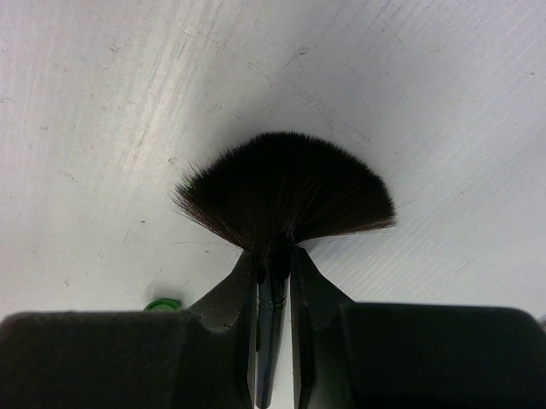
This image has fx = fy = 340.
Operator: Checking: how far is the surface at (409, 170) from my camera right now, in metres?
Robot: 0.124
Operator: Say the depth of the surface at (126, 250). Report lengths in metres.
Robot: 0.150
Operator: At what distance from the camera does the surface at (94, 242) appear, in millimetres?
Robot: 148
